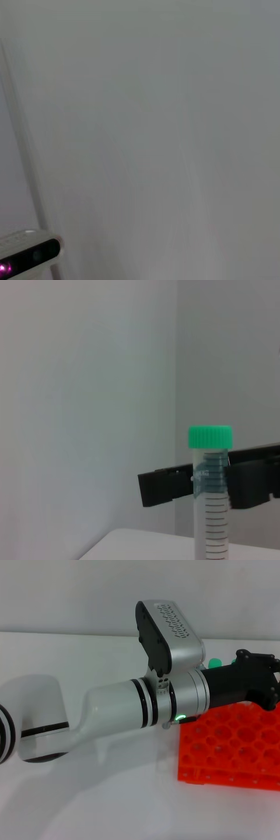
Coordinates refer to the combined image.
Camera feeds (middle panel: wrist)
Query: Of the point at (188, 543) and the point at (36, 318), is the latter farther from the camera?
Result: nope
Query: Is the point at (52, 352) set back farther from the camera than the point at (87, 371)?
Result: nope
Query: How far is the point at (38, 338) from where the picture was taken? Measure in meters. Just the number.
Result: 0.467
Query: Could you check if the point at (10, 423) is closer to the camera than 0.8m?
Result: yep
Query: Is the point at (61, 451) at less than 0.9m from the camera?
Result: yep
